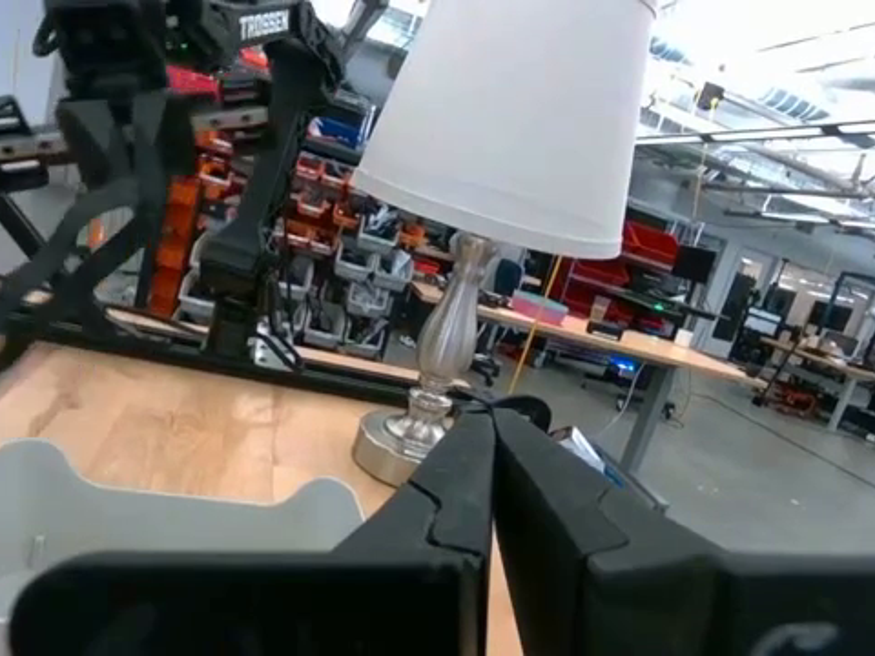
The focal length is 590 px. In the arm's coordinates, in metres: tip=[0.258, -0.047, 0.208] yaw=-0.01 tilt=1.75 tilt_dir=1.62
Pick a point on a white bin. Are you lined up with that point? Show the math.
White bin: at (50, 518)
Going straight down, the gripper lands: below the picture
Offset right in the picture ≈ -0.173 m
Offset up in the picture ≈ 0.183 m
Picture right, in the arm's axes = (cos(yaw), sin(yaw)) = (cos(-0.01), sin(-0.01)) = (1.000, -0.010)
Picture up, in the arm's axes = (-sin(yaw), cos(yaw)) = (0.010, 1.000)
Move = offset right × picture right + offset up × picture up = -0.173 × (1.000, -0.010) + 0.183 × (0.010, 1.000) = (-0.171, 0.185) m
Target = tip + move = (0.258, -0.047) + (-0.171, 0.185) = (0.087, 0.138) m
Distance to move = √((-0.171)² + 0.185²) = 0.252 m
Lined up (within 0.02 m)? 0.252 ≥ 0.02, so no
